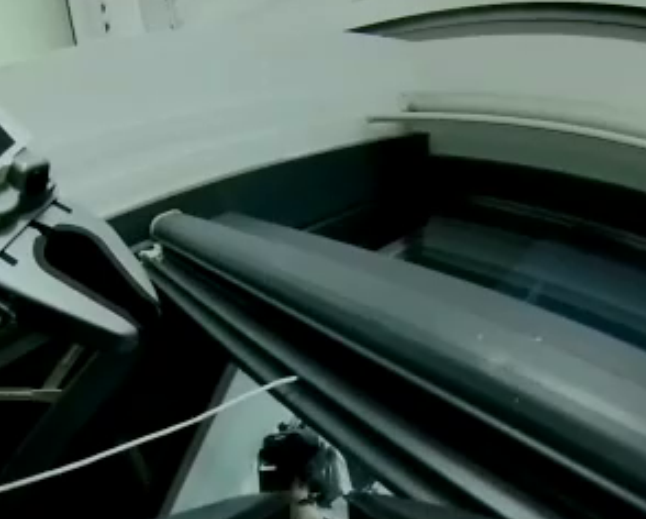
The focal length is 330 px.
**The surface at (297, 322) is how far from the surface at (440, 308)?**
Around 0.087 m, point to point.

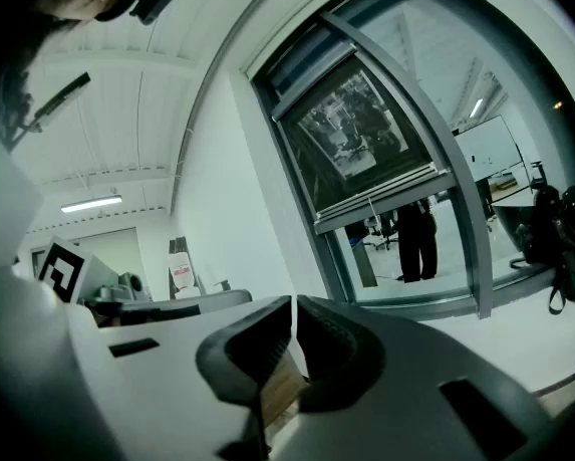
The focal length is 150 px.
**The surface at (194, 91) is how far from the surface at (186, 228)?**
Around 2.134 m, point to point.

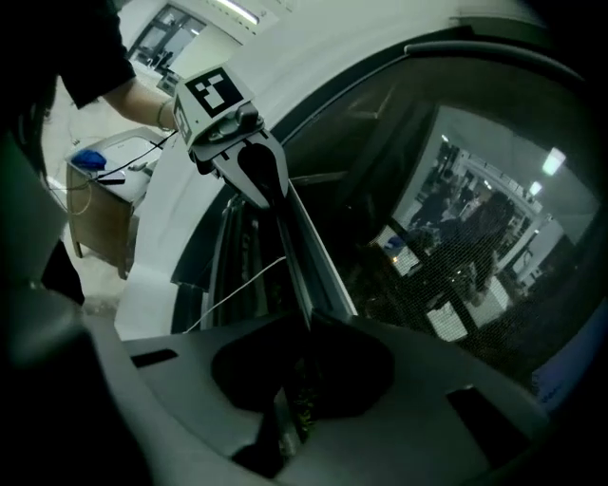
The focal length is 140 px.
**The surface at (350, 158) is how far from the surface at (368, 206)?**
Around 0.238 m, point to point.

